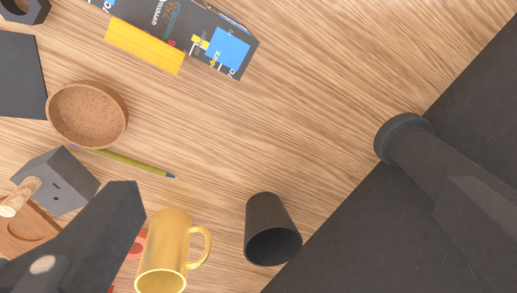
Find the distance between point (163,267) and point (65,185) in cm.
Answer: 16.3 cm.
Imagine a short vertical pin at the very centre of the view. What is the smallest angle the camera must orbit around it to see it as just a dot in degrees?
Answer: 32 deg.
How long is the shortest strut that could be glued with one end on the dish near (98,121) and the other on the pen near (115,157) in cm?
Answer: 0.6 cm.
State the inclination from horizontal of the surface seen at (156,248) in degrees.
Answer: 90 deg.
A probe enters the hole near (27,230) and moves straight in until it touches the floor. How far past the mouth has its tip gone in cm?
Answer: 0.4 cm.
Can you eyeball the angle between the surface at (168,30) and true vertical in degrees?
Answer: 90 deg.
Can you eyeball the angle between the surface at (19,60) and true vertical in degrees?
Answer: 90 deg.
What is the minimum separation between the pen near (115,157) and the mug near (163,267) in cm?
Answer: 6.4 cm.
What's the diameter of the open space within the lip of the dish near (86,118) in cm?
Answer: 8.0 cm.
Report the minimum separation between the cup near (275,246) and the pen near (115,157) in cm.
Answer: 12.2 cm.
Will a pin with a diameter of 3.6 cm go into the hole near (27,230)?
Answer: Yes.
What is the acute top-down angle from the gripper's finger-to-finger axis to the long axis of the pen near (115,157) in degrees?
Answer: 32 deg.
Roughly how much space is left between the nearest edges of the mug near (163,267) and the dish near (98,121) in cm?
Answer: 14.2 cm.
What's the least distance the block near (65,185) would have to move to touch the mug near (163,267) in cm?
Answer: 9.5 cm.
